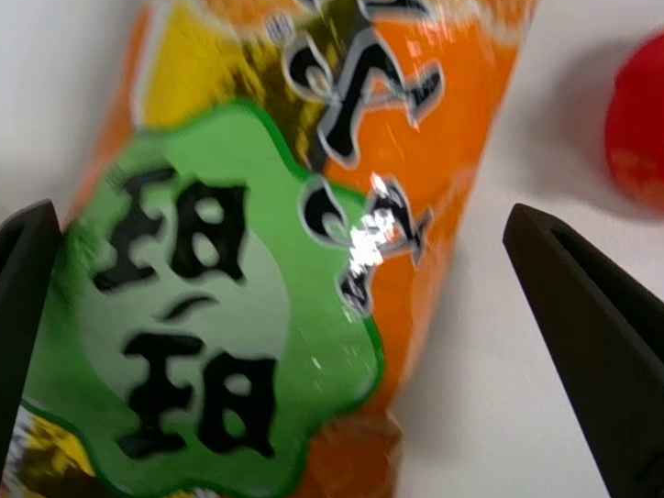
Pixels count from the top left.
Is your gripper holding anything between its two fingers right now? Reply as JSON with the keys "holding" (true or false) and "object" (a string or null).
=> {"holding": false, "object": null}
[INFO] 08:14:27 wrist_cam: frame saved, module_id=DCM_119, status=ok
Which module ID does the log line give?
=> The module ID in the log line is DCM_119.
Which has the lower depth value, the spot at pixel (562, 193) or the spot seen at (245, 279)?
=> the spot seen at (245, 279)
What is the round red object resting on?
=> A pale, whitish surface
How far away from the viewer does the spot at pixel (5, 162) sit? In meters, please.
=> about 0.157 m
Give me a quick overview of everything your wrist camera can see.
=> A shiny, brightly coloured package with a green patch and large black characters lies on a pale surface, taking up much of the left and middle of the view. Part of a round red object shows at the upper right. My two dark gripper fingers reach in from the left and right edges.
